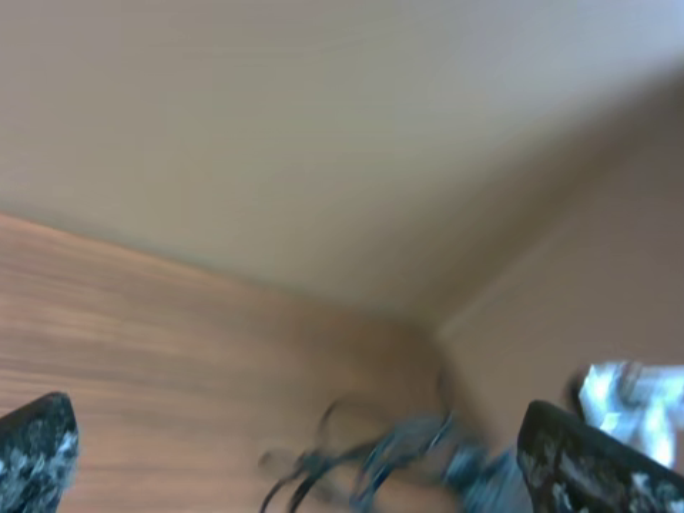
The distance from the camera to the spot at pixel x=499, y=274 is 103.7 centimeters.
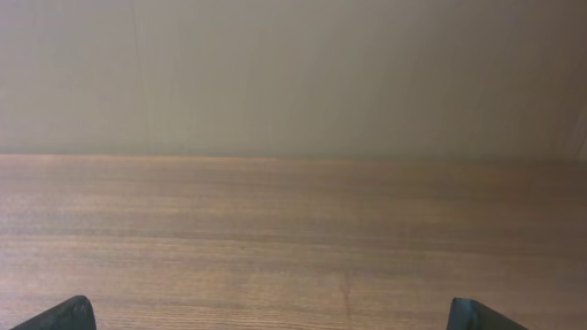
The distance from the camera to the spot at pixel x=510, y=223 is 47.3 centimeters.
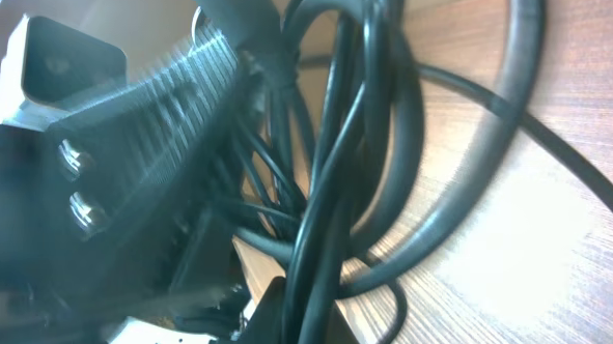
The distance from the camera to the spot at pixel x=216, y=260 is 12.5 centimeters.
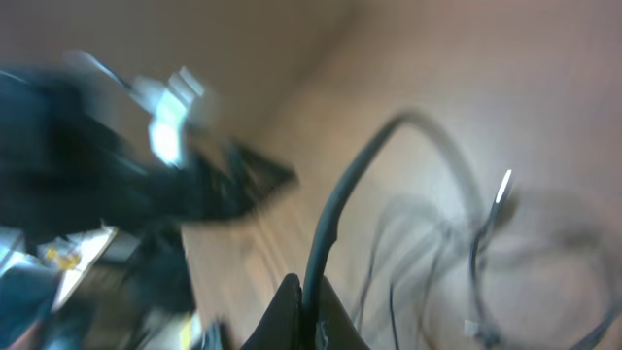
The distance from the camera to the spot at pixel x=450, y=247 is 34.5 centimeters.
